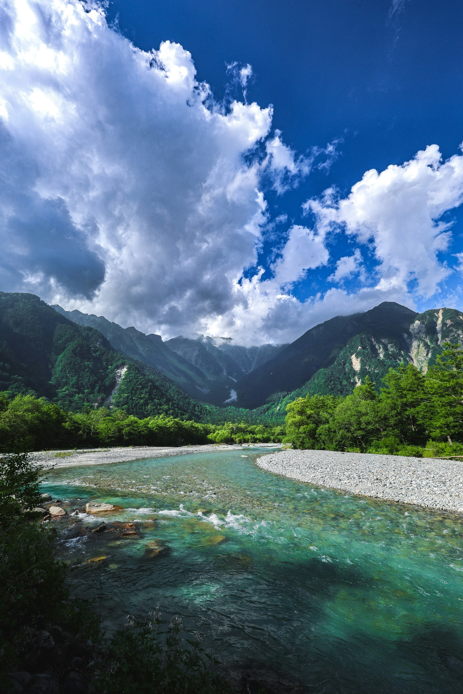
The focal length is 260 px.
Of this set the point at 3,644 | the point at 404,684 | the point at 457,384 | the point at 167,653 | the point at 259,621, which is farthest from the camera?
the point at 457,384

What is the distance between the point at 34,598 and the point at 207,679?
3560 millimetres

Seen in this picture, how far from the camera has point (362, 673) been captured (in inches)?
231

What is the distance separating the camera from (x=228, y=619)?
24.2ft

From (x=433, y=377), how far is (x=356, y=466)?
74.2ft

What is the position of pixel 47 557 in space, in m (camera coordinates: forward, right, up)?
(5.96, -4.22, -4.84)

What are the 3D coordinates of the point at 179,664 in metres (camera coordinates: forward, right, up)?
(5.48, -1.09, -6.71)

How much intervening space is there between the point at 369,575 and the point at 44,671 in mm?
10561

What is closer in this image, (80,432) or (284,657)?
(284,657)

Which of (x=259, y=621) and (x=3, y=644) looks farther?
(x=259, y=621)

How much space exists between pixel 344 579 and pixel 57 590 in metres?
9.49

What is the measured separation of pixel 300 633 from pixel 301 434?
64102mm

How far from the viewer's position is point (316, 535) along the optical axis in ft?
43.8

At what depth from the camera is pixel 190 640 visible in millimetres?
6426

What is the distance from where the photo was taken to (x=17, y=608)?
4.55m

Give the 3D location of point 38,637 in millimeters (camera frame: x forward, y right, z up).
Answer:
(4297, -3200, -4804)

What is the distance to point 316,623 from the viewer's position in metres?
7.40

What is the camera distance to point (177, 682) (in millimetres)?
4020

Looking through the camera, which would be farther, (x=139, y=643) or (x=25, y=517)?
(x=25, y=517)

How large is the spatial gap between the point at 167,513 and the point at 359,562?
1111 centimetres

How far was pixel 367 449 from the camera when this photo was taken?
1859 inches

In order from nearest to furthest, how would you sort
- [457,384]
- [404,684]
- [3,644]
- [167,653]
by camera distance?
[3,644]
[167,653]
[404,684]
[457,384]

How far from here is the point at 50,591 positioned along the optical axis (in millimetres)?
5402
